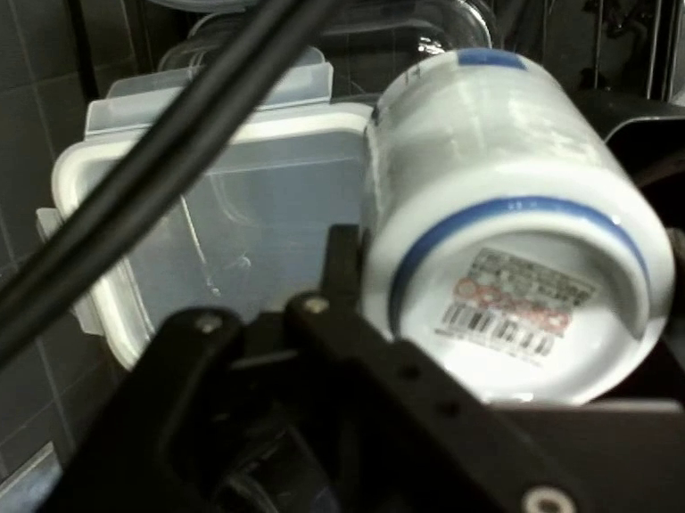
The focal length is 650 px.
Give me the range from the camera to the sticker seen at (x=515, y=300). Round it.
14 cm, roughly.
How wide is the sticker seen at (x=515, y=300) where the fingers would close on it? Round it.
I'd say 3 cm.
